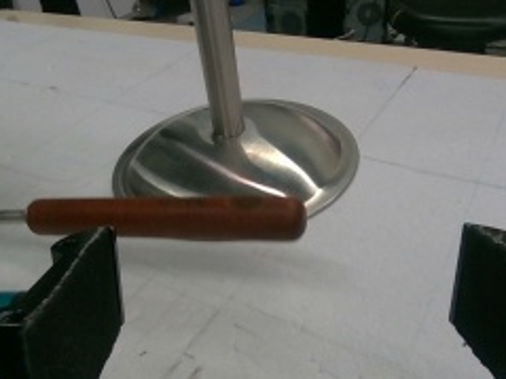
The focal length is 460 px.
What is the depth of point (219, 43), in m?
0.23
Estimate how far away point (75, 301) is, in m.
0.08
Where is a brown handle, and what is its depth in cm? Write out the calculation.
Location: (219, 219)
Opposite edges: (166, 197), (166, 236)
Span in the image = 236 - 197 = 39 px
Real span: about 1.6 cm
Depth = focal length * real span / span in the image = 460 * 1.6 / 39 = 18.9 cm
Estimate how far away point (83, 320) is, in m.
0.08
